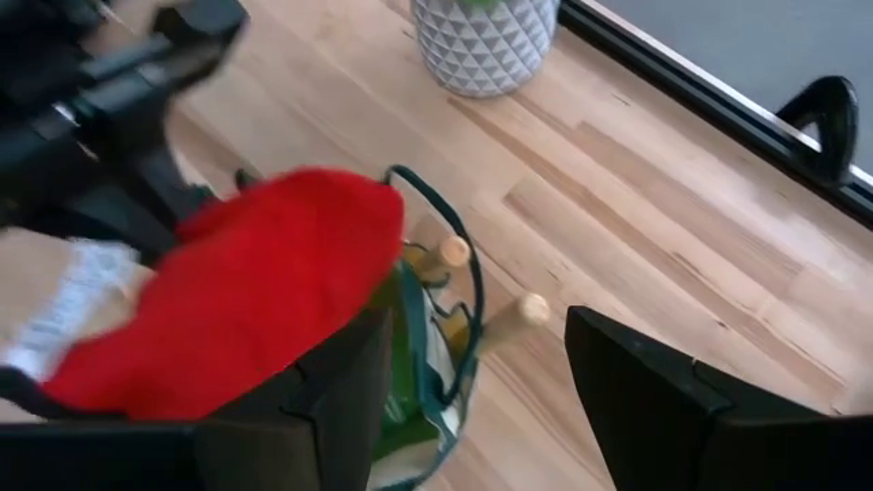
If a detector's box for the wooden handle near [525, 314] landed squarely on the red glove, is the box displaced to the left or right of where it belongs?
left

If the camera were centred on the red glove and should pan to centre the wooden handle, which pan direction would be an error, right or left?
left

